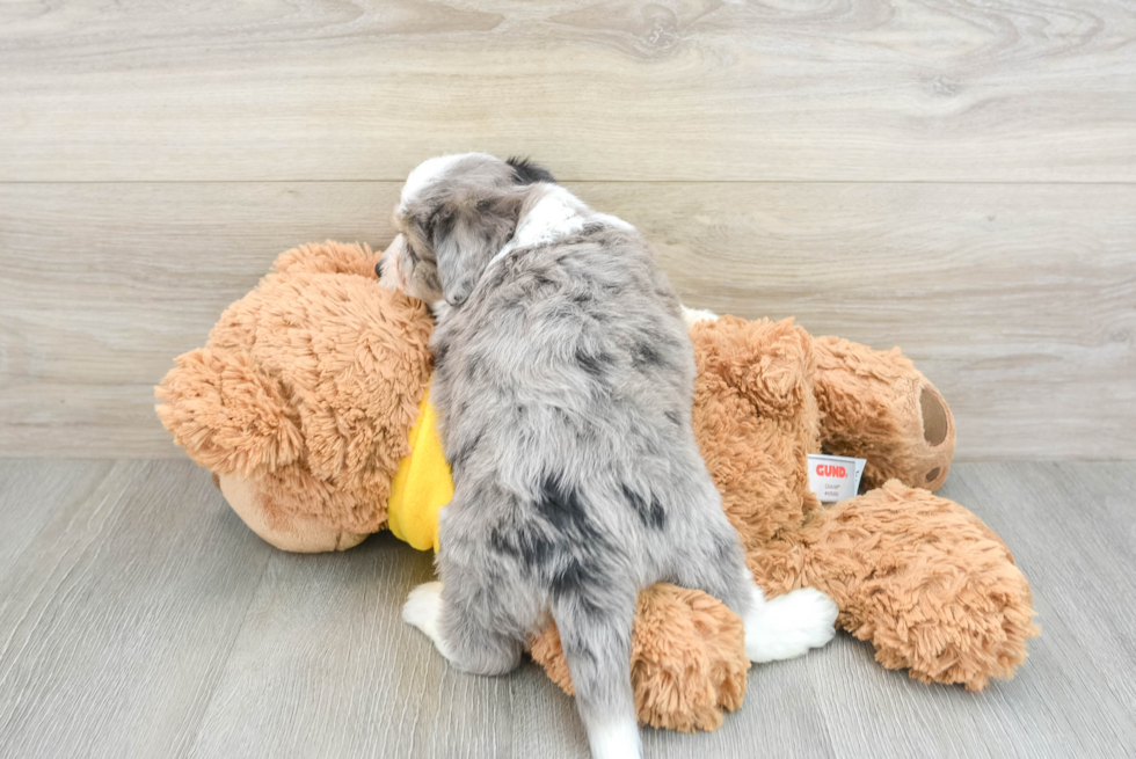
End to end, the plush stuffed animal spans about 0.500 m.
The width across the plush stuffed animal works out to 0.225 m.
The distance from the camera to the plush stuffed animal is 0.615 m.
